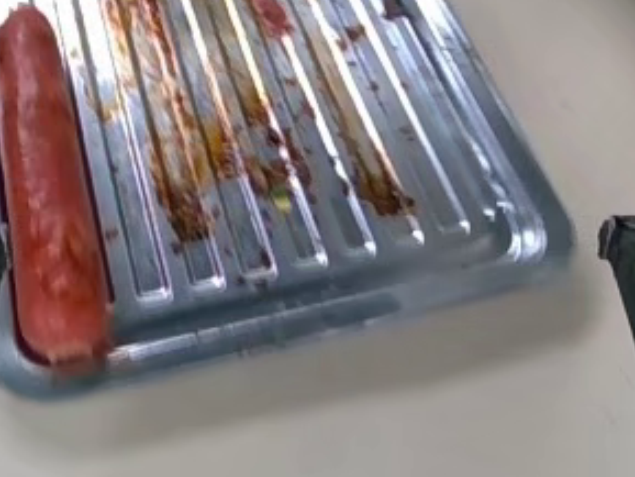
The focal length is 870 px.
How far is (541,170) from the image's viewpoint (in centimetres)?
23.8

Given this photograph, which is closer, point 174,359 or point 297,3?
point 174,359

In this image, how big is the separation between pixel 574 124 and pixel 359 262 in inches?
3.26

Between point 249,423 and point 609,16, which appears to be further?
point 609,16

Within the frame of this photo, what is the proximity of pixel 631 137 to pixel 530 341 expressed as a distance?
0.08 meters

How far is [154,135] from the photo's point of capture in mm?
235

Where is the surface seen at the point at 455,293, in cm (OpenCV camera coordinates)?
(3.4, 1.3, 21.6)

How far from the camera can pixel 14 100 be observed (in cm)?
21.8

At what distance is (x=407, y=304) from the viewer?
213mm

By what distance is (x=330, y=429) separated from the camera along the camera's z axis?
193 mm

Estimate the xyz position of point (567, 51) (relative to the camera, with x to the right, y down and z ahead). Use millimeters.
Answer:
(78, -58, 270)

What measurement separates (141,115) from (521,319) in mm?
114

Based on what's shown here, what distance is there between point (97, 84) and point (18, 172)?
46mm

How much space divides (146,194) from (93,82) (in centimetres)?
4.2

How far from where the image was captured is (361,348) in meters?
0.21

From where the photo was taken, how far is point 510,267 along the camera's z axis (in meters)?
0.22

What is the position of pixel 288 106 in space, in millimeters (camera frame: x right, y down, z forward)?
(-8, -38, 247)

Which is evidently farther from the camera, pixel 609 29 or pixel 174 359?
pixel 609 29

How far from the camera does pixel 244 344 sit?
0.659 feet

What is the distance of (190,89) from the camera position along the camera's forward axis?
0.25m
